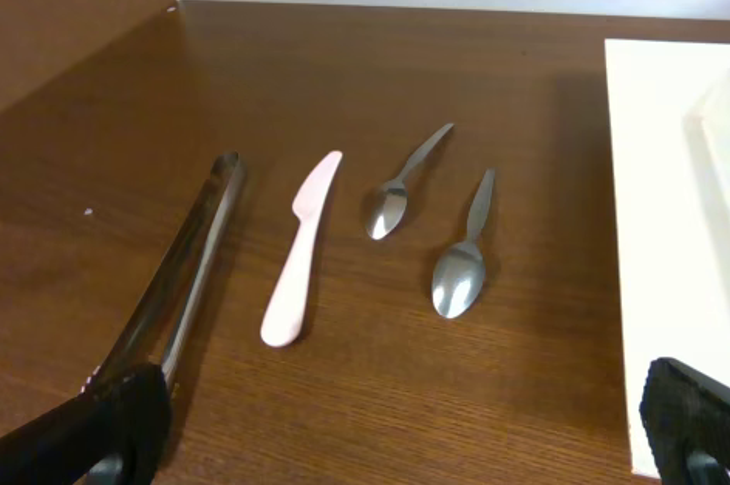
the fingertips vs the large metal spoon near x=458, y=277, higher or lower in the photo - lower
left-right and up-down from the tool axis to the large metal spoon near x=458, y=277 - 2.7cm to the right, 8.0cm down
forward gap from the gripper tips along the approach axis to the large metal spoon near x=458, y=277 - 15.9cm
